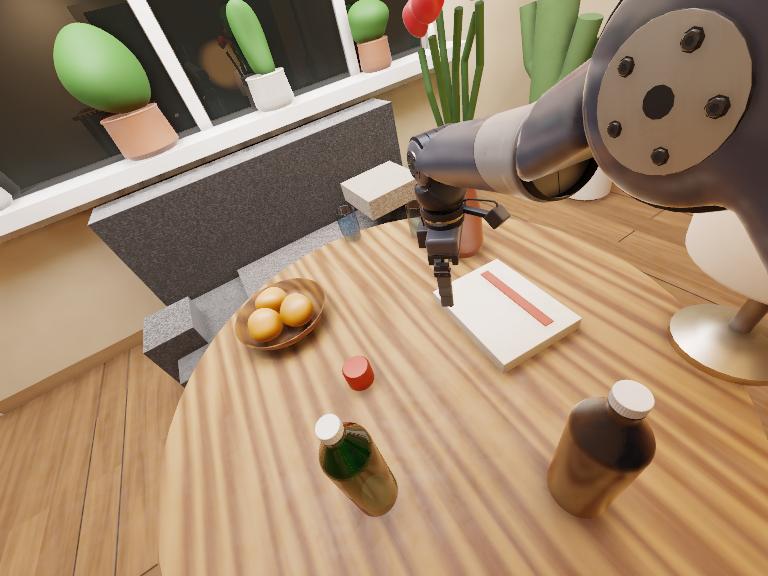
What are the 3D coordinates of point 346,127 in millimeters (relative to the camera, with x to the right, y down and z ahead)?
(-169, -724, 1450)

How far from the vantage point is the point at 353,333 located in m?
0.847

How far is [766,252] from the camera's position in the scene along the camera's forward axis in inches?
4.47

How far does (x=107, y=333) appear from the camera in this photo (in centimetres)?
166.0

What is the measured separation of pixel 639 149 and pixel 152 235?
1538 mm

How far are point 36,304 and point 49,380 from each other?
455 mm

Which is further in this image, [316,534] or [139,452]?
[139,452]

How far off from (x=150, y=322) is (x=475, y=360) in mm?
1244

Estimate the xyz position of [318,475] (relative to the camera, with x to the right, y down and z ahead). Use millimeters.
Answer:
(-124, 355, 608)

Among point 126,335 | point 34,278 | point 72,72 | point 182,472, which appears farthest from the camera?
point 126,335

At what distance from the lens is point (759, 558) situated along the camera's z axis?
418 mm

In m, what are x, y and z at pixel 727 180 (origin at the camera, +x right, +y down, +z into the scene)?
(0.122, -0.038, 0.114)

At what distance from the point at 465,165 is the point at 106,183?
4.831ft

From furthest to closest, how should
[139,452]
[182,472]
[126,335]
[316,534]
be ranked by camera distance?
[126,335] > [139,452] > [182,472] > [316,534]

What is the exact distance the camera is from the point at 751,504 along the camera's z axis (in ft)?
1.497

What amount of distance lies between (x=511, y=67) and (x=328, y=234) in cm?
170.9

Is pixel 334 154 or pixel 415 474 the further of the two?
pixel 334 154

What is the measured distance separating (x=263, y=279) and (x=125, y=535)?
987 millimetres

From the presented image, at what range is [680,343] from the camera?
2.046 feet

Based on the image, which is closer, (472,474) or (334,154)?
(472,474)

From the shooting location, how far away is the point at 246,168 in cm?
132.5

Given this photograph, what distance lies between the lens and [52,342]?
1.554 meters

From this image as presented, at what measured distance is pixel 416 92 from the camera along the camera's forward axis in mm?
1863
